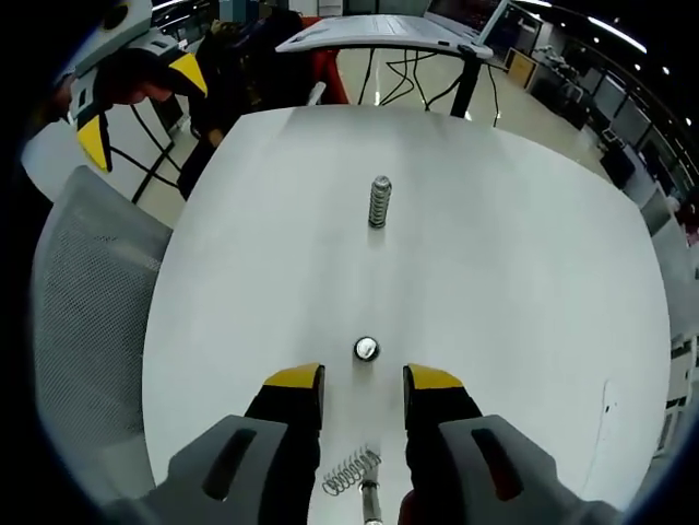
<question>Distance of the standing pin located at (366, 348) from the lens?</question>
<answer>11.9 centimeters</answer>
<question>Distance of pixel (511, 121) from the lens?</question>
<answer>175.2 centimeters</answer>
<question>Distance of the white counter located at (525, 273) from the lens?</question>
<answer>20.0 centimeters</answer>
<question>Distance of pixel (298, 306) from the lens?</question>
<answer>18.5 centimeters</answer>
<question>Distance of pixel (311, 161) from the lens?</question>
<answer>25.4 centimeters</answer>
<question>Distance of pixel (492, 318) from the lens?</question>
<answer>18.2 centimeters</answer>
